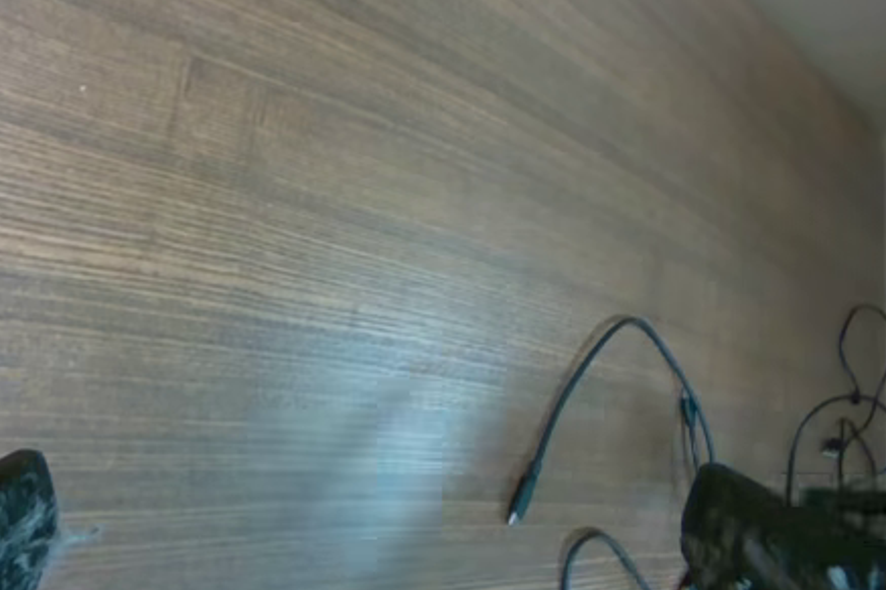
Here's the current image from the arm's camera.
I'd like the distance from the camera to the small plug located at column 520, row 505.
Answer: 384 millimeters.
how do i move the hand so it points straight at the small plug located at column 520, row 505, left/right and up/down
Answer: Right by 83 millimeters / down by 227 millimeters.
